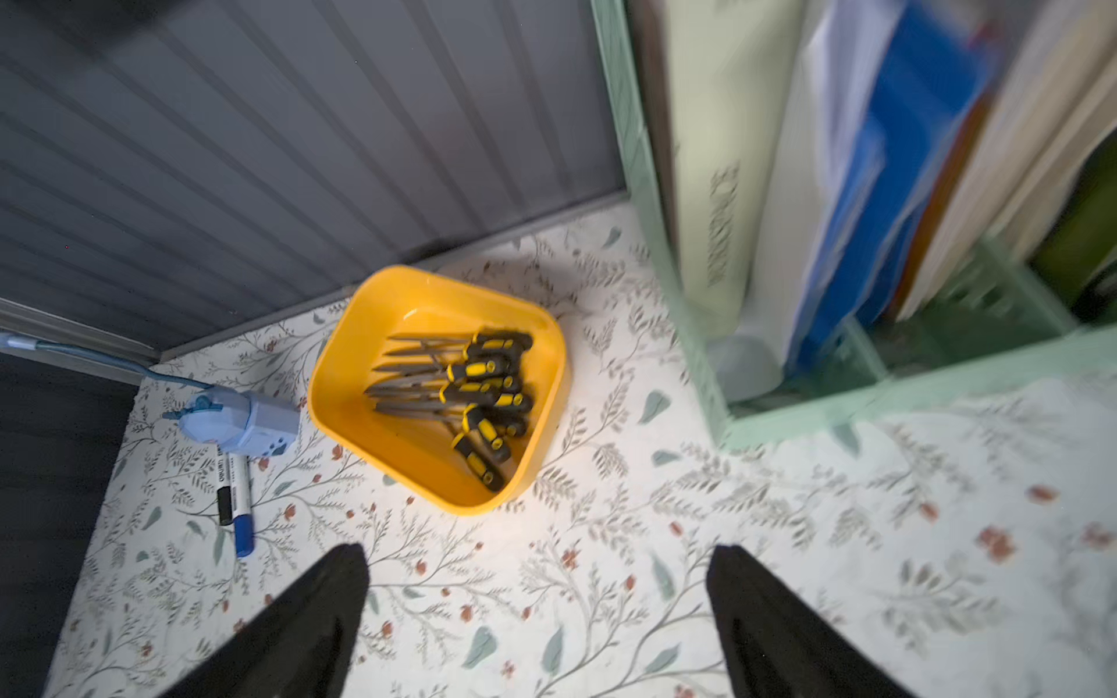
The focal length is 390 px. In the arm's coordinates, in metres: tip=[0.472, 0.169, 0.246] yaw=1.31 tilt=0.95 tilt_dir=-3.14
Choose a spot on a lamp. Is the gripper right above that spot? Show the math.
Lamp: pixel (241, 423)
Where the gripper would land: (650, 549)
Error right in the image ≈ -0.394 m
Error up in the image ≈ 0.105 m
Image right, in the arm's axes = (cos(yaw), sin(yaw)) = (cos(1.31), sin(1.31)) = (0.258, 0.966)
Image up, in the arm's axes = (-sin(yaw), cos(yaw)) = (-0.966, 0.258)
Move = error right × image right + error up × image up = -0.394 × (0.258, 0.966) + 0.105 × (-0.966, 0.258) = (-0.203, -0.354) m
Target = tip + move = (0.472, 0.169) + (-0.203, -0.354) = (0.269, -0.185) m
Distance to move = √((-0.203)² + (-0.354)²) = 0.408 m
Lined up (within 0.02 m)? 0.408 ≥ 0.02, so no
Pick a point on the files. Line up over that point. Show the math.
Files: pixel (458, 394)
Where the gripper would land: (650, 549)
Error right in the image ≈ -0.157 m
Error up in the image ≈ 0.120 m
Image right, in the arm's axes = (cos(yaw), sin(yaw)) = (cos(1.31), sin(1.31)) = (0.258, 0.966)
Image up, in the arm's axes = (-sin(yaw), cos(yaw)) = (-0.966, 0.258)
Move = error right × image right + error up × image up = -0.157 × (0.258, 0.966) + 0.120 × (-0.966, 0.258) = (-0.156, -0.121) m
Target = tip + move = (0.472, 0.169) + (-0.156, -0.121) = (0.316, 0.048) m
Distance to move = √((-0.156)² + (-0.121)²) = 0.197 m
Lined up to begin with (within 0.02 m)? 0.197 ≥ 0.02, so no
